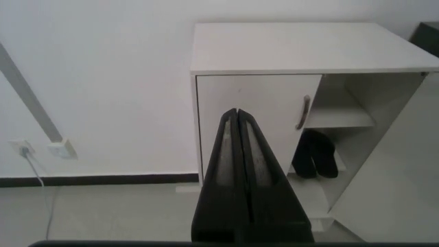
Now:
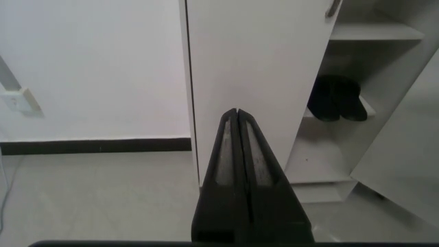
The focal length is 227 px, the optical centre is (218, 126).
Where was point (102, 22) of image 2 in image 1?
[130, 97]
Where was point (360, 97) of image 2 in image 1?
[335, 154]
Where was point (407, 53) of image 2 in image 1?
[366, 132]
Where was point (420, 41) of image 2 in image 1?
[373, 127]
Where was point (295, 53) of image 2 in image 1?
[277, 148]
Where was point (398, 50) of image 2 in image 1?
[361, 127]
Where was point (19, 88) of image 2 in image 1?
[61, 139]
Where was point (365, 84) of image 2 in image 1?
[339, 145]
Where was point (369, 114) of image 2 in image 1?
[340, 170]
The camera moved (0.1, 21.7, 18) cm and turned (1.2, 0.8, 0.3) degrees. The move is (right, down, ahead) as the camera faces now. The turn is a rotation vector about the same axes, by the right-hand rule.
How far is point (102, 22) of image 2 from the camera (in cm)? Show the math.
Same point in image 1: (130, 97)
Lens distortion: small
Corrected for the turn = (130, 97) rotated by (-1.2, -0.8, -0.3) degrees = (126, 102)
Disparity in y = 102 − 22 = 80 px
Pixels from centre = 102 − 126 = -24 px
Depth = (focal length × move down − pixels from centre × move ahead) ÷ disparity = (227 × 21.7 − (-24) × 18) ÷ 80 = (4925.9 − (-432)) ÷ 80 = 5357.9 ÷ 80 = 67.0 cm
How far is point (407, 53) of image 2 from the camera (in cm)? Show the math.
Same point in image 1: (366, 132)
Lens distortion: small
Corrected for the turn = (366, 132) rotated by (-1.2, -0.8, -0.3) degrees = (362, 136)
Disparity in y = 136 − 53 = 83 px
Pixels from centre = 136 − 126 = 10 px
Depth = (focal length × move down − pixels from centre × move ahead) ÷ disparity = (227 × 21.7 − 10 × 18) ÷ 83 = (4925.9 − 180) ÷ 83 = 4745.9 ÷ 83 = 57.2 cm
